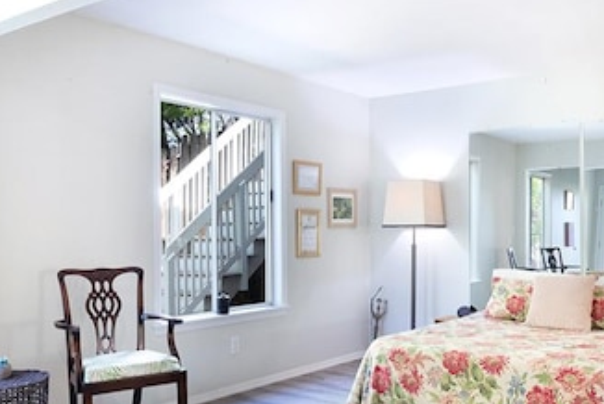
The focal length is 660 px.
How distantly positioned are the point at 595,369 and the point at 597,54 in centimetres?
251

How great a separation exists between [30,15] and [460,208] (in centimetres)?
380

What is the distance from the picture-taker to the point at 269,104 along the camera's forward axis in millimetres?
5143

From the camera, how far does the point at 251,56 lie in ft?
15.7

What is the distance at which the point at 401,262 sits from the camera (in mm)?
5890

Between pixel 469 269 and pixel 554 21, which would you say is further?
pixel 469 269

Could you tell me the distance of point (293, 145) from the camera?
5.34m

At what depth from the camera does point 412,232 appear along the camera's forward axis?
228 inches

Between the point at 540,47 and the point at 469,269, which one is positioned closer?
the point at 540,47

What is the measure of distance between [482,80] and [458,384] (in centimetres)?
290

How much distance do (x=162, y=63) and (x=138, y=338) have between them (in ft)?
5.75

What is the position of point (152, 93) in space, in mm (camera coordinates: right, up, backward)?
(-941, 682, -4276)

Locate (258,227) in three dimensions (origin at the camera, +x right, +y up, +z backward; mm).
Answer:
(-351, -208, -5410)

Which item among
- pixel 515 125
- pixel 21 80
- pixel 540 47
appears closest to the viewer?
pixel 21 80

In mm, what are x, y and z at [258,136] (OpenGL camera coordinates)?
(-339, 515, -5283)

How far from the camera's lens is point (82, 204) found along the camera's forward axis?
386 cm

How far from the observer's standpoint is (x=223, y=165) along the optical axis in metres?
5.12

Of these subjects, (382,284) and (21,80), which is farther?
(382,284)

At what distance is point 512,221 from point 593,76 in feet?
4.03

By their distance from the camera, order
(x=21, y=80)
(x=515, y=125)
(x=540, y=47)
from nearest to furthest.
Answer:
(x=21, y=80) < (x=540, y=47) < (x=515, y=125)

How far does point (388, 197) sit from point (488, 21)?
195cm

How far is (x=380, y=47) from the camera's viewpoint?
4478 millimetres

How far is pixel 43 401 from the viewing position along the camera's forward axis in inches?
119
